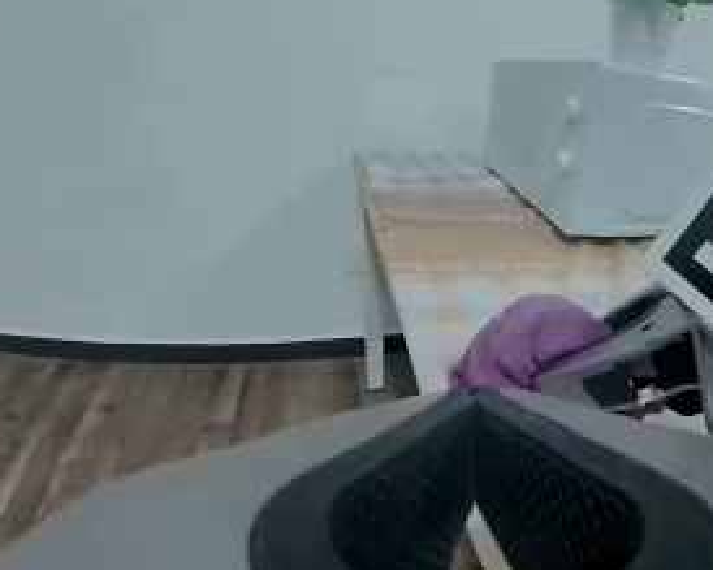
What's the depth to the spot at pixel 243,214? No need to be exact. 115 centimeters
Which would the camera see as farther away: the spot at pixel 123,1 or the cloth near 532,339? the spot at pixel 123,1
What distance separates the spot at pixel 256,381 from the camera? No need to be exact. 133 centimeters
